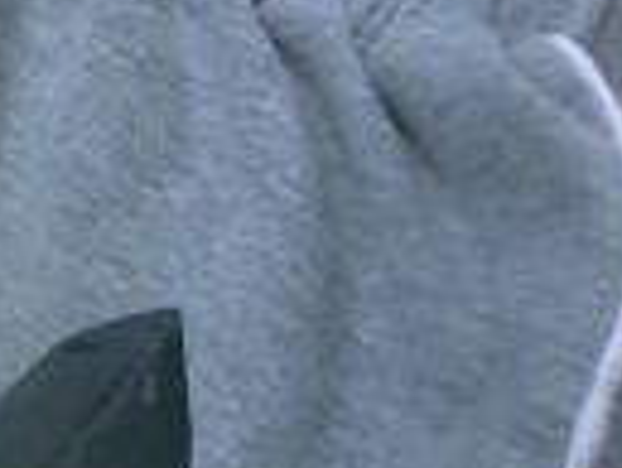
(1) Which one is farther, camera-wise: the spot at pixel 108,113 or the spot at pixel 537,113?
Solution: The spot at pixel 108,113
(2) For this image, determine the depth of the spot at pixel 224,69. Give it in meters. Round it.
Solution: Roughly 0.16 metres
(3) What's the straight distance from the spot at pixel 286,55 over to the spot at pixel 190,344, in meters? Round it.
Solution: Roughly 0.05 metres
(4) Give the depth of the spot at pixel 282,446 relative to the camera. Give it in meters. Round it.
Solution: Roughly 0.12 metres
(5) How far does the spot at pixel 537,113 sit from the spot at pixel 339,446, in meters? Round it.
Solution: Roughly 0.05 metres
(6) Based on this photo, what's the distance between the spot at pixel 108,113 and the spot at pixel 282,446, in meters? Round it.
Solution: Roughly 0.07 metres
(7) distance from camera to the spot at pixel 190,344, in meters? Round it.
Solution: Roughly 0.13 metres
